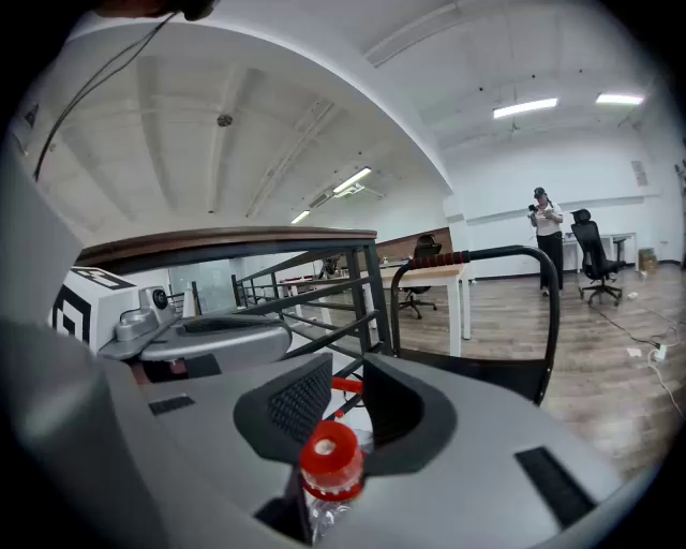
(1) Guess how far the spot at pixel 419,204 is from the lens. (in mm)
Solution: The spot at pixel 419,204 sits about 3990 mm away.
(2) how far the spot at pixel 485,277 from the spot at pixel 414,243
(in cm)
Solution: Roughly 204.6 cm in a straight line.
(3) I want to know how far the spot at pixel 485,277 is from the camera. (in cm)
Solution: Its depth is about 318.0 cm.
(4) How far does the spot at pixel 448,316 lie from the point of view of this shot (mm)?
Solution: 1896 mm from the camera.
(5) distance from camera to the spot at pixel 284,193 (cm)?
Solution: 463.4 cm.
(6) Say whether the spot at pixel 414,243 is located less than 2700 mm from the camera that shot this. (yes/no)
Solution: no
